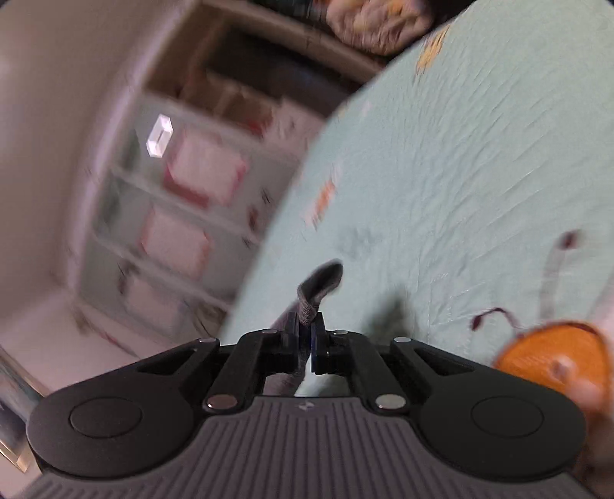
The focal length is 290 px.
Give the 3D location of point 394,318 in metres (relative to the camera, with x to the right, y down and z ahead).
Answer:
(0.055, 0.044, 0.174)

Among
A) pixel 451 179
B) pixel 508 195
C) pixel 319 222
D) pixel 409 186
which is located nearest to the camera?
pixel 508 195

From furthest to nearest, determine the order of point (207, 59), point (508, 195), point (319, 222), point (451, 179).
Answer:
point (207, 59)
point (319, 222)
point (451, 179)
point (508, 195)

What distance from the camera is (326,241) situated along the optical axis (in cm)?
40.7

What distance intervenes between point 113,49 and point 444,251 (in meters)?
2.825

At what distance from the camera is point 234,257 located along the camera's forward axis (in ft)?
7.634

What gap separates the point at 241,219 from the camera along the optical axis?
2244mm

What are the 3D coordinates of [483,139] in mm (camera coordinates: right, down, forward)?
(112, -71, 148)

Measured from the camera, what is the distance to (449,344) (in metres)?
0.119

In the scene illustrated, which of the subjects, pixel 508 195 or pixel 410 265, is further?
pixel 410 265

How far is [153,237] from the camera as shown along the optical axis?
2195 millimetres

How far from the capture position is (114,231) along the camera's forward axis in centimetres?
212.9

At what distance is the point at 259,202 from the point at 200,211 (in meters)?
0.494

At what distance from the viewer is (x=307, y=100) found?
3.283 meters

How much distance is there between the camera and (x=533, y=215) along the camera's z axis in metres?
0.096

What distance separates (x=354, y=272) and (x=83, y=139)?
2.779 meters

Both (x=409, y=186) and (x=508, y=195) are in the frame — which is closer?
(x=508, y=195)

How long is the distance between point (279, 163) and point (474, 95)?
2.091 meters

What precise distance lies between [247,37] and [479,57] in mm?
3371

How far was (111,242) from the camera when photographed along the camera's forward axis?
214.5 cm

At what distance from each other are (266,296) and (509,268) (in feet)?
1.886

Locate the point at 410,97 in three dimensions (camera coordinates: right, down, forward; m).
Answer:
(0.130, -0.195, 0.310)

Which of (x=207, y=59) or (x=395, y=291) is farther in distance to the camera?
(x=207, y=59)
